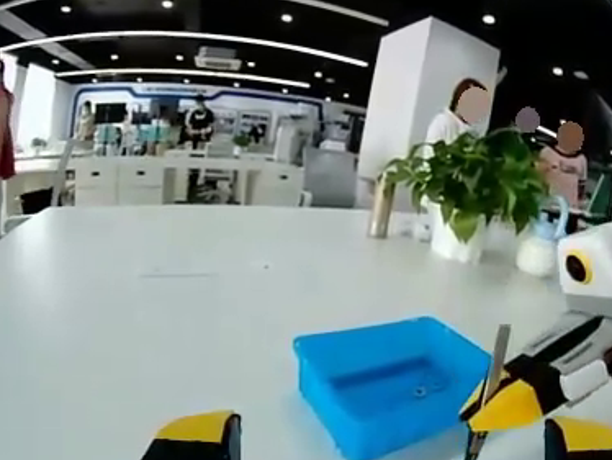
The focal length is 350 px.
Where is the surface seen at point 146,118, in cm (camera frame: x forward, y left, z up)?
(476.3, 255.2, 168.5)

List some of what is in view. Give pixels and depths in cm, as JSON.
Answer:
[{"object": "tweezers", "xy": [498, 357], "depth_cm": 19.0}, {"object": "potted plant", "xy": [475, 190], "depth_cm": 66.4}]

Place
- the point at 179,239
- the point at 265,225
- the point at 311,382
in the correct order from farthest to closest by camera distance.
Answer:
the point at 265,225
the point at 179,239
the point at 311,382

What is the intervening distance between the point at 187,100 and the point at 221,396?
5.323 metres

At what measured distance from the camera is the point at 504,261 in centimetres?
79.9

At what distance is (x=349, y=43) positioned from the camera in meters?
4.112

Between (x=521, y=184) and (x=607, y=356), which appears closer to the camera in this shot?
(x=607, y=356)

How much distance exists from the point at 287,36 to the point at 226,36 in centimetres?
83.6

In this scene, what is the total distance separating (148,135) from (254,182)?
2803 mm

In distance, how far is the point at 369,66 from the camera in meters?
4.803

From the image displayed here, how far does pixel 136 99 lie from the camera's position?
15.833 feet

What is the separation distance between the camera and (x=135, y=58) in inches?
185.37

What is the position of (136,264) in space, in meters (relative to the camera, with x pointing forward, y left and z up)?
(0.580, 0.316, -0.056)

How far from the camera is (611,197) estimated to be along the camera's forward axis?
54.40 inches

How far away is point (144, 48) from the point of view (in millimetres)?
4380

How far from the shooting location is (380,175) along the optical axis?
89.0 centimetres

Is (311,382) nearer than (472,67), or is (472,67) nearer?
(311,382)

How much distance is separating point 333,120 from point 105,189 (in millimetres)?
3650
